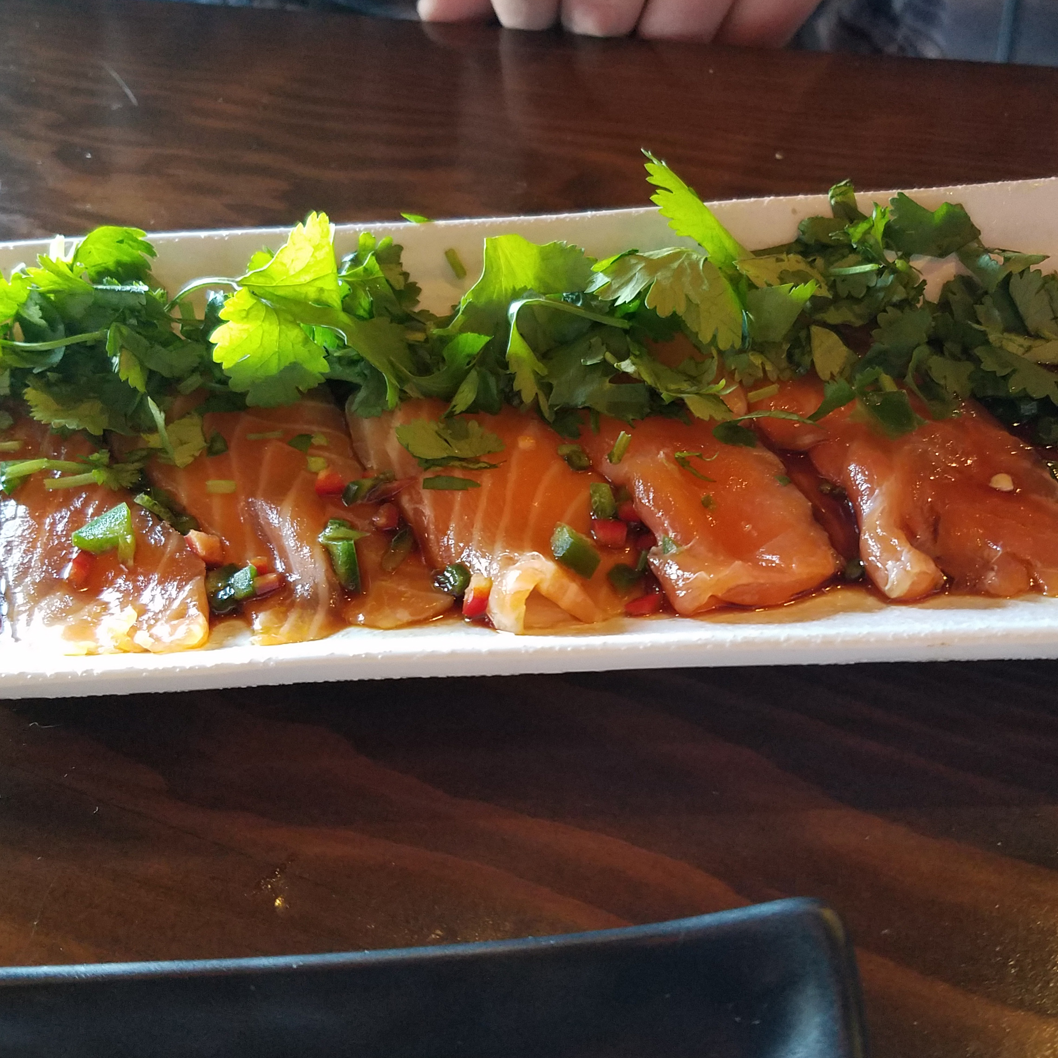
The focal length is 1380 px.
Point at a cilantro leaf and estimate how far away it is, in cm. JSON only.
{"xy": [517, 280], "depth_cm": 23.3}
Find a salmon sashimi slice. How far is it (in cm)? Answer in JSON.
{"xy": [950, 504], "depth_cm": 23.1}
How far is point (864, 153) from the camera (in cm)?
32.9
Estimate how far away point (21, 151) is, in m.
0.350
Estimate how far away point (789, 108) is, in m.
0.347
